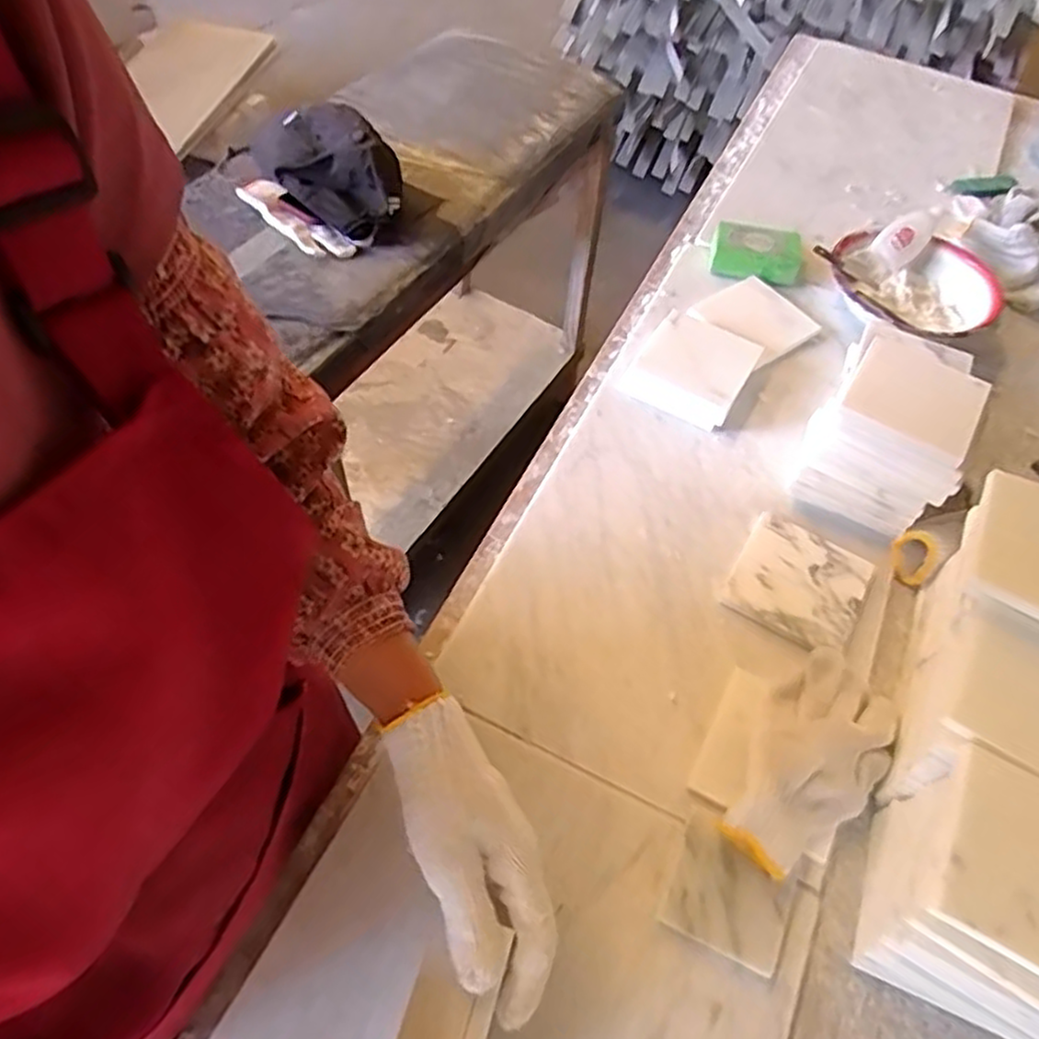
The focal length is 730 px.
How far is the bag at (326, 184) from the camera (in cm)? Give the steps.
Opposite edges: (281, 114), (388, 222)
Real span ≈ 19.4 cm
Span in the image = √((388 - 281)² + (222 - 114)²) = 152 px
Distance from the camera = focal length · real span / span in the image = 730 · 19.4 / 152 = 93.2 cm
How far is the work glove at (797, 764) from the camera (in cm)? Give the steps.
Opposite edges: (883, 697), (738, 849)
Real span ≈ 14.6 cm
Span in the image = √((883 - 738)² + (849 - 697)²) = 210 px
Distance from the camera = focal length · real span / span in the image = 730 · 14.6 / 210 = 50.8 cm
